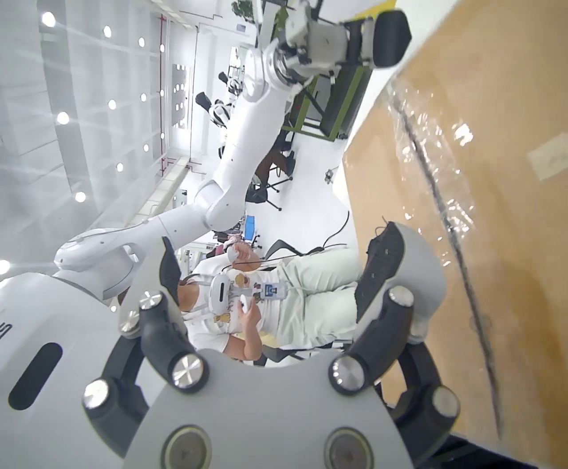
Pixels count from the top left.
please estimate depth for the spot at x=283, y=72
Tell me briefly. Estimated at 11.6 in.
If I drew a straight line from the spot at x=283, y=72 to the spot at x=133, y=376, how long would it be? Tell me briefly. approx 14.2 in
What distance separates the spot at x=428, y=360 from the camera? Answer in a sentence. The depth is 2.7 in.
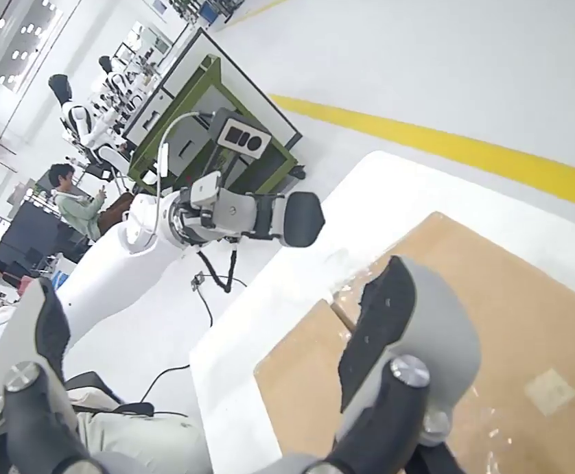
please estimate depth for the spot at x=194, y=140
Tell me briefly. Estimated at 70.4 in.
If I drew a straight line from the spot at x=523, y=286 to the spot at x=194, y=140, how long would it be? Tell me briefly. approx 70.3 in
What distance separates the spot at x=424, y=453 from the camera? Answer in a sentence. The depth is 3.1 in.
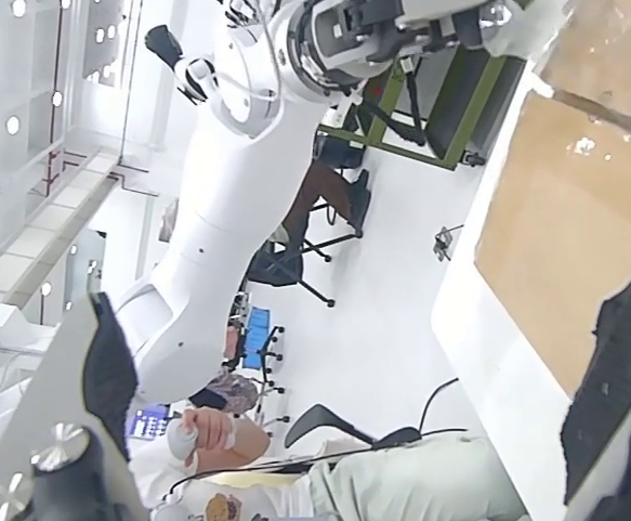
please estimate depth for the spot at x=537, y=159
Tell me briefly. Estimated at 11.2 in.
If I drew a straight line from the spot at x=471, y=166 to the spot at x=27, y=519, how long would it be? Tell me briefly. approx 79.0 in
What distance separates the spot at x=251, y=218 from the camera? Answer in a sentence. The depth is 17.9 in.
